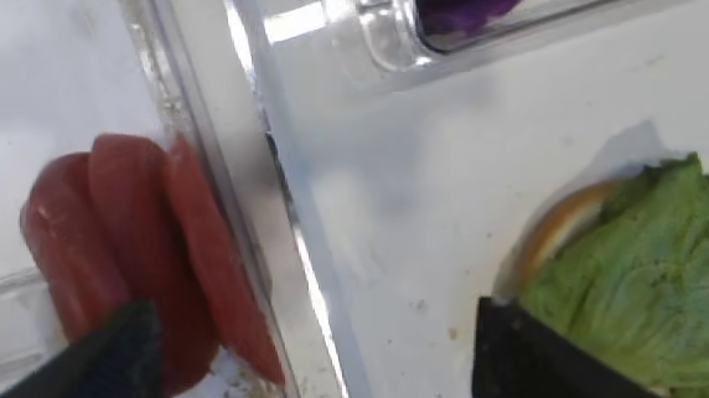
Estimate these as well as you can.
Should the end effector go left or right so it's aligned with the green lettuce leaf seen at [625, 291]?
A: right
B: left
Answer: A
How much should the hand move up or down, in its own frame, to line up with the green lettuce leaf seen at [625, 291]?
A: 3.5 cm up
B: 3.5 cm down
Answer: B
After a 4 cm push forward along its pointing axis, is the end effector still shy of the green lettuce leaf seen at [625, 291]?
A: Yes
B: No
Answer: A
